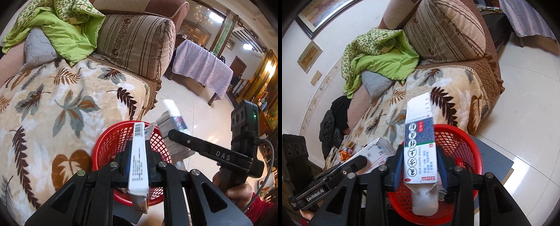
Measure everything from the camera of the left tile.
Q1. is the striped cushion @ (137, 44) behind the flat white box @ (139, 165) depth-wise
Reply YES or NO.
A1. YES

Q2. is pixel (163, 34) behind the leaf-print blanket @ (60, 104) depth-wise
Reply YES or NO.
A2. YES

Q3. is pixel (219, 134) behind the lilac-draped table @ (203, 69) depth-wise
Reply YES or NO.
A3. NO

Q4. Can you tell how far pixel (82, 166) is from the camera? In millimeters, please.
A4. 187 mm

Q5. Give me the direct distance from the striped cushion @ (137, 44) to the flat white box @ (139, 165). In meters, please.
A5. 0.507 m

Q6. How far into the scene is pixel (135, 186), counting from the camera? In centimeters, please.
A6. 6.4 cm

